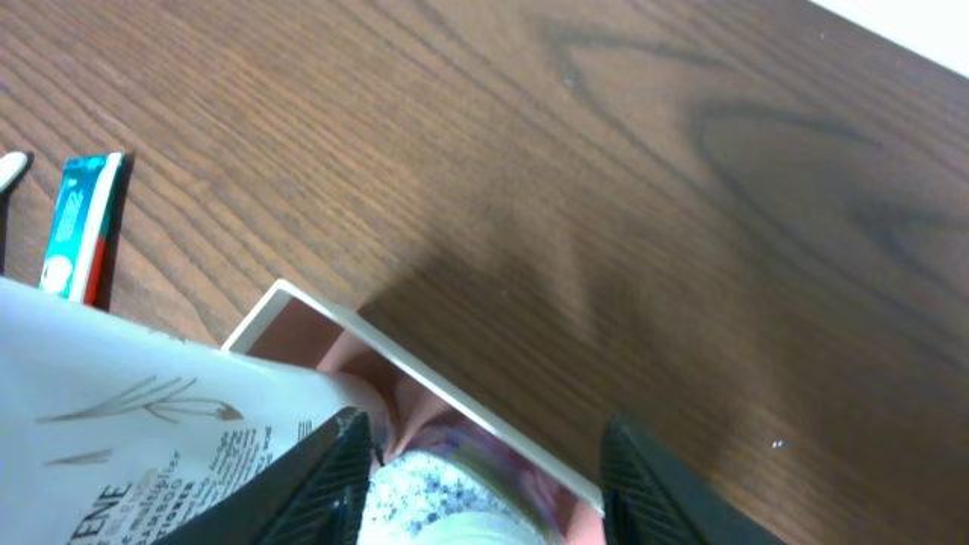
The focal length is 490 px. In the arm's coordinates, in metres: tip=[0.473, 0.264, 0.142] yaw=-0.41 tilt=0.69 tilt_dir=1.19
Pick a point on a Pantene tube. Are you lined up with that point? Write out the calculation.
Pantene tube: at (149, 418)
Where the gripper would land if lowered straight down: (487, 422)
Offset right in the image ≈ -0.048 m
Offset up in the image ≈ 0.007 m
Image right, in the arm's axes = (cos(yaw), sin(yaw)) = (cos(-0.41), sin(-0.41)) = (0.917, -0.399)
Image up, in the arm's axes = (-sin(yaw), cos(yaw)) = (0.399, 0.917)
Move = offset right × image right + offset up × image up = -0.048 × (0.917, -0.399) + 0.007 × (0.399, 0.917) = (-0.041, 0.026) m
Goal = tip + move = (0.473, 0.264) + (-0.041, 0.026) = (0.432, 0.290) m
Distance to move = √((-0.041)² + 0.026²) = 0.049 m
Lined up (within 0.02 m)? 0.049 ≥ 0.02, so no
